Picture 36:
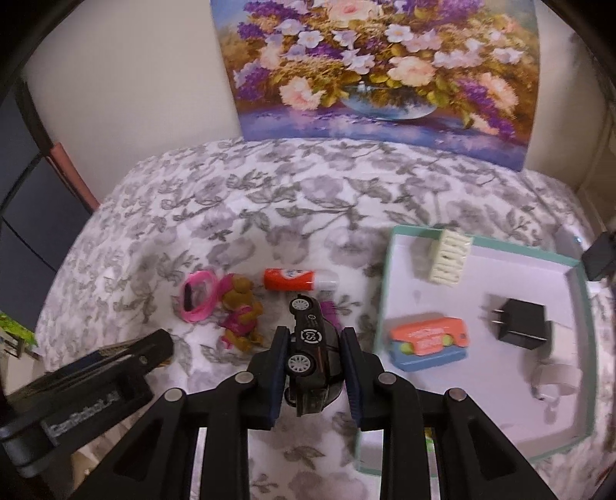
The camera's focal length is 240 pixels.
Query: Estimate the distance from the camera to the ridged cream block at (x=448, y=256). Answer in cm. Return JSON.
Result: {"result_cm": 18.9}
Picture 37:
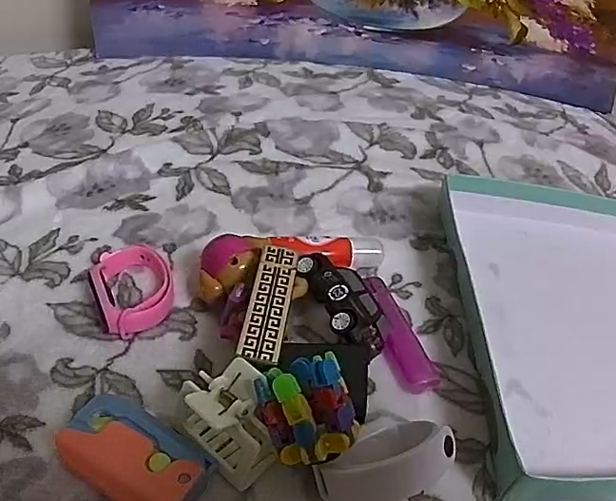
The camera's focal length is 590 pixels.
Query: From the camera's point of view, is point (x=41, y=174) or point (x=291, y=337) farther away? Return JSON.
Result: {"result": "point (x=41, y=174)"}
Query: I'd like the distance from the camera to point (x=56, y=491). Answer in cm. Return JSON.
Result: {"result_cm": 24.3}
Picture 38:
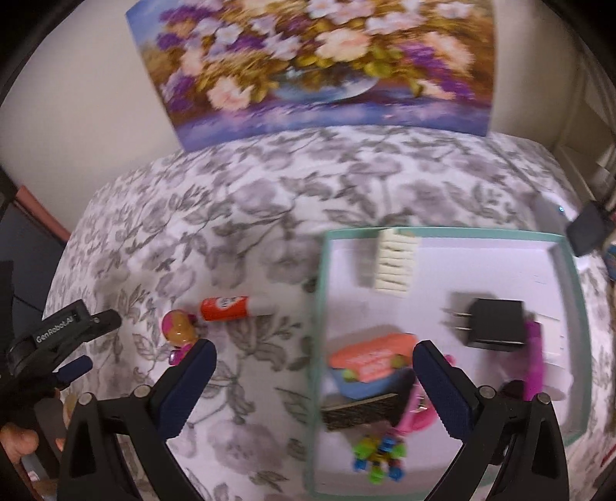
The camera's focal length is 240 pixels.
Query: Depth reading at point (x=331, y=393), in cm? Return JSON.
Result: {"result_cm": 17.7}
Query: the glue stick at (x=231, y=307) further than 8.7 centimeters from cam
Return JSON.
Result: {"result": true}
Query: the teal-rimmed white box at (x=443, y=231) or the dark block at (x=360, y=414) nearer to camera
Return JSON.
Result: {"result": "dark block"}
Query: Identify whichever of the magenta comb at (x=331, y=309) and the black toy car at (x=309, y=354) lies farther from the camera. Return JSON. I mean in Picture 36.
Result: {"result": "magenta comb"}
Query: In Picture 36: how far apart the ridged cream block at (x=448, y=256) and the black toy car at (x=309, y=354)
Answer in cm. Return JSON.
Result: {"result_cm": 16.1}
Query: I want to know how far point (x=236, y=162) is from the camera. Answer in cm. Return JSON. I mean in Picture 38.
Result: {"result_cm": 34.4}
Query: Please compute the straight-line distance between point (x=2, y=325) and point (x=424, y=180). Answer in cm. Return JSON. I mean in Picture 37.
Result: {"result_cm": 32.2}
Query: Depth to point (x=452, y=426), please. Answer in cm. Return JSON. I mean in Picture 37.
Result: {"result_cm": 29.8}
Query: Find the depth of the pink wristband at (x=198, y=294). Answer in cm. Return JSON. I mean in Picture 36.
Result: {"result_cm": 26.6}
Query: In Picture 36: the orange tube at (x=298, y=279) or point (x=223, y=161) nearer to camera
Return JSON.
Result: {"result": "orange tube at (x=298, y=279)"}
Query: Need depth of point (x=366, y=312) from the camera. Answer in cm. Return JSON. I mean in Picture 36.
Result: {"result_cm": 22.3}
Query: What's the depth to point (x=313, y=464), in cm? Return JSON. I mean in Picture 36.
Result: {"result_cm": 15.4}
